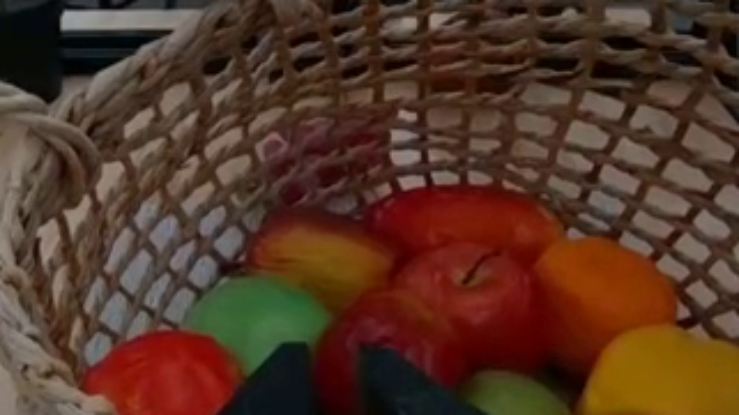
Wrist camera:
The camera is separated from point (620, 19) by 0.34 meters.
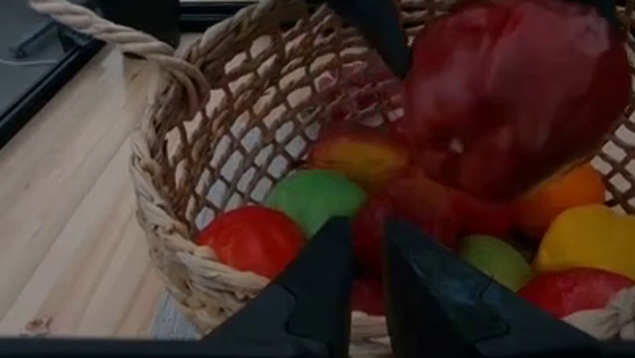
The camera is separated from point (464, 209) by 0.32 meters.
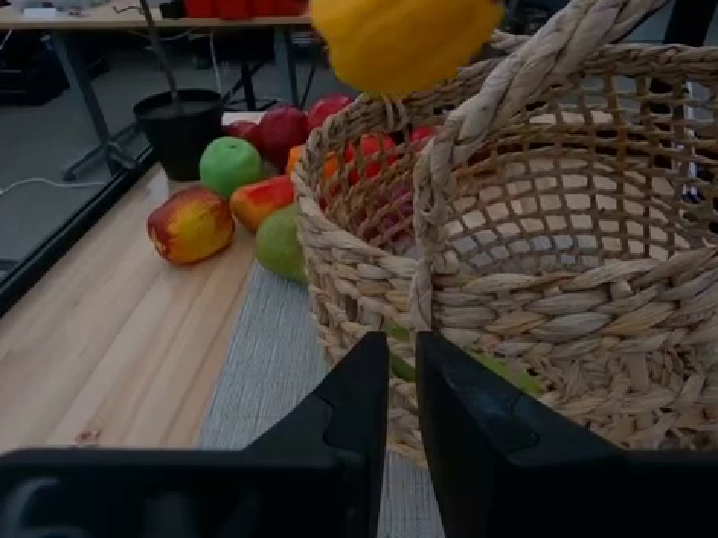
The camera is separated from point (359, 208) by 0.38 meters.
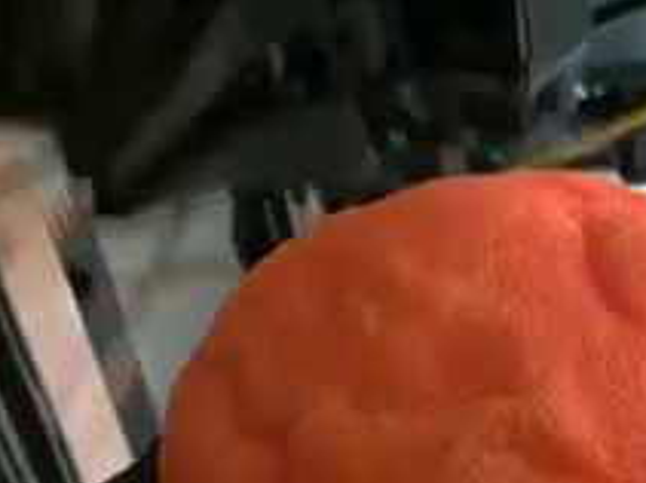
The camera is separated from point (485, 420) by 0.08 meters.
